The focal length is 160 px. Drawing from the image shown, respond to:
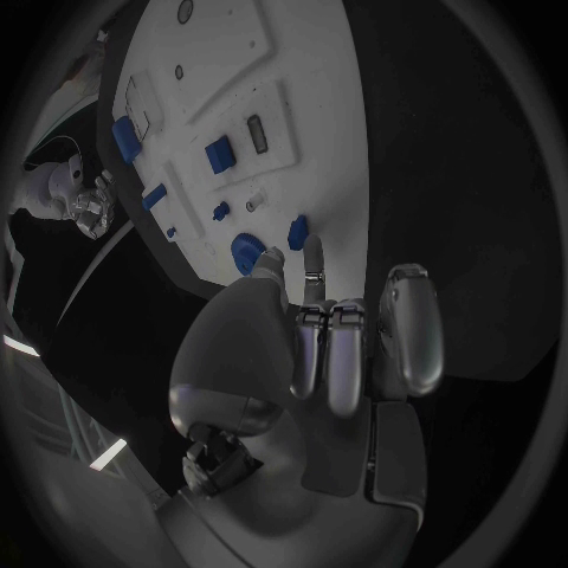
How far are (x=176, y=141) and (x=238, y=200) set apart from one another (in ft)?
0.346

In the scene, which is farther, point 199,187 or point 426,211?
point 199,187

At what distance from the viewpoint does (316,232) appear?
0.493 ft

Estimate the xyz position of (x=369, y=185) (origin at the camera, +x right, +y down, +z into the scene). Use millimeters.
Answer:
(63, -61, 103)

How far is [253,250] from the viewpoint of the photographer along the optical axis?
0.194 meters

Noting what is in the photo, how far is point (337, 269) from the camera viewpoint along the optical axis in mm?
168

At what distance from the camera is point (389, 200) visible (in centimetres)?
10.3

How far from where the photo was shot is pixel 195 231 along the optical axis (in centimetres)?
22.4

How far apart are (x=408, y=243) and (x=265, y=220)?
0.469 feet

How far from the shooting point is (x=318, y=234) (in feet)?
0.496

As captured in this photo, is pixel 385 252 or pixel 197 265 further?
pixel 197 265

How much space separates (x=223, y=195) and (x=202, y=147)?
53 mm

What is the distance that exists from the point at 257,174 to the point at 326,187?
6.5 cm

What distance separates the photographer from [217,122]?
0.103m

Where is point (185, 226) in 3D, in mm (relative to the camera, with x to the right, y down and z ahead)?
(-166, -77, 228)

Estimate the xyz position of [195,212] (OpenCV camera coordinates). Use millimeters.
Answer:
(-138, -89, 213)

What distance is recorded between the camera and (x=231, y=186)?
0.516 feet

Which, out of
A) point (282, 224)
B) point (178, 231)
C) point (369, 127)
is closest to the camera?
point (369, 127)

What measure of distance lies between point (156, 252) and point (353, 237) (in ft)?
2.096

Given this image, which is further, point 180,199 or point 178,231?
point 178,231

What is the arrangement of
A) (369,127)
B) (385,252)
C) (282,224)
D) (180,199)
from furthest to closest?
1. (180,199)
2. (282,224)
3. (385,252)
4. (369,127)

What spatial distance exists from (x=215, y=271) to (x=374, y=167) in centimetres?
30.8

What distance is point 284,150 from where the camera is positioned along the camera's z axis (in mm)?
103
